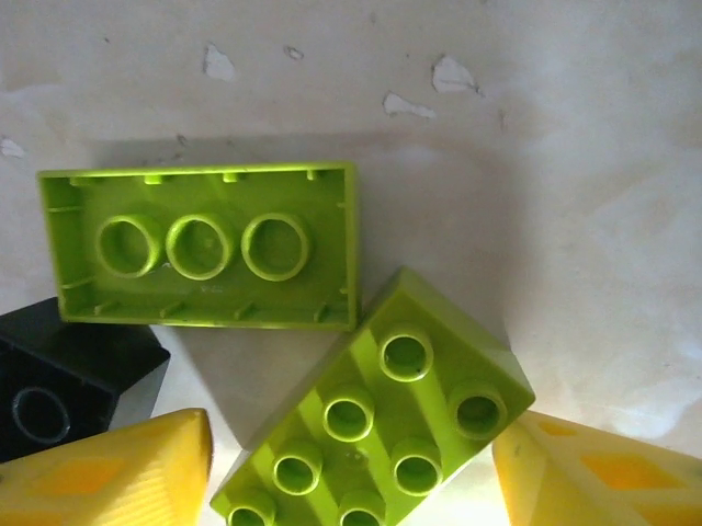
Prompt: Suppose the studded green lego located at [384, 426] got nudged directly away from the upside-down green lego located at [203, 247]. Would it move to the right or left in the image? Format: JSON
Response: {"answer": "right"}

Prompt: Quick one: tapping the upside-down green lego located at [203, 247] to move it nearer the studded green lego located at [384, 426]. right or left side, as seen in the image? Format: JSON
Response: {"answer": "left"}

